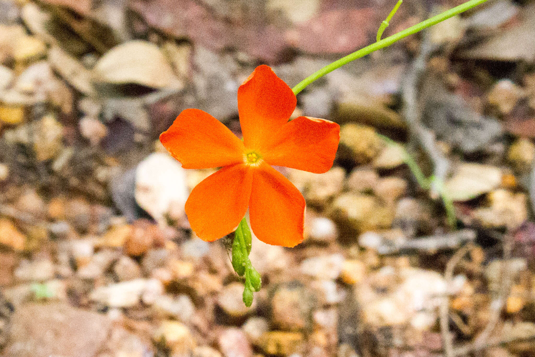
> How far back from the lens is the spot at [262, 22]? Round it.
Approx. 17cm.
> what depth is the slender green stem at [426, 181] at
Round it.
Approx. 14cm.
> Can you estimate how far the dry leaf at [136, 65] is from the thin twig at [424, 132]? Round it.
Approx. 10cm.
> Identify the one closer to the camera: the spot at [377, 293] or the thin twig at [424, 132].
The spot at [377, 293].
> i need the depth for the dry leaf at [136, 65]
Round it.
Approx. 15cm.
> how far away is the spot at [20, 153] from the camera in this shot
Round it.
Approx. 13cm.
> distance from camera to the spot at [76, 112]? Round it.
Approx. 15cm.
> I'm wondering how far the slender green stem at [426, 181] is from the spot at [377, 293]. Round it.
Approx. 4cm.
